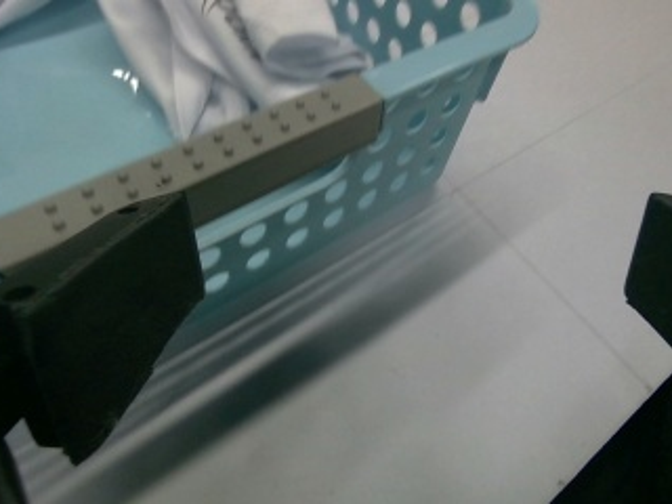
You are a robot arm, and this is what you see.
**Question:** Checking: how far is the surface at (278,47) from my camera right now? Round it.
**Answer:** Roughly 16 cm from the viewpoint.

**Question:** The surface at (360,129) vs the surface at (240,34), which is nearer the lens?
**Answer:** It looks like the surface at (360,129) is nearer.

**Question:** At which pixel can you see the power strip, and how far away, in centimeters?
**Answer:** The camera can't see the power strip from here.

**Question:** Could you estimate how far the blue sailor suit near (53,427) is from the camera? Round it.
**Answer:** I can't answer that: there isn't a blue sailor suit in the photo.

